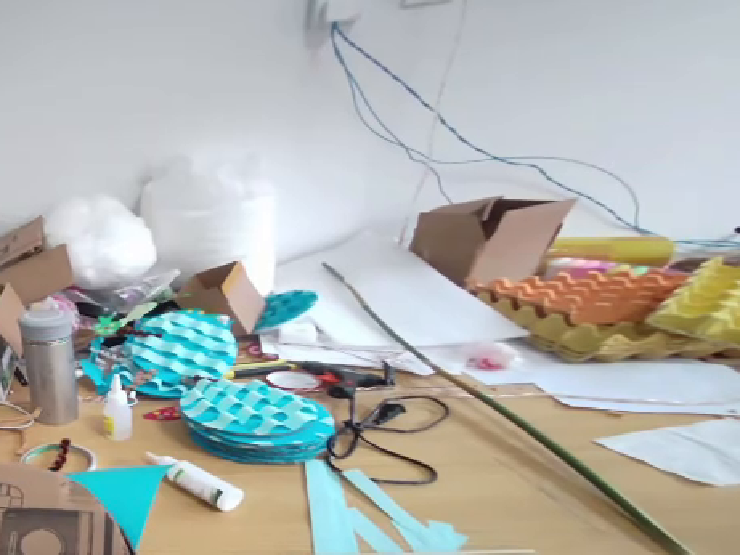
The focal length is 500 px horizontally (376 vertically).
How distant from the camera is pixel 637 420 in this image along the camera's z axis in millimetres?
864

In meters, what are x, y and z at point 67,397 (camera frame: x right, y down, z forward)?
(-0.320, 0.183, 0.576)

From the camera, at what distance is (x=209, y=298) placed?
89.4 cm

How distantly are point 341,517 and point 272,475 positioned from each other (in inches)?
3.16

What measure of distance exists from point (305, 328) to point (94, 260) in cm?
40.3

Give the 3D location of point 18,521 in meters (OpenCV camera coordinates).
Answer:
(-0.174, 0.192, 0.241)

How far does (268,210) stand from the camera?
1.15m

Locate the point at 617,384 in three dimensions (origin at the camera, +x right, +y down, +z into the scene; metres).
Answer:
(0.290, 0.201, 0.972)

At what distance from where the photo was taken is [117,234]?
97.4cm

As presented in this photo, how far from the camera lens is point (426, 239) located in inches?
50.70

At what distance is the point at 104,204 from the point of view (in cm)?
102.2

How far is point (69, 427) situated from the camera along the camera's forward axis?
1.869 ft

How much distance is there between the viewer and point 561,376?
3.198 ft

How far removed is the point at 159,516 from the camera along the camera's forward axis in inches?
17.36
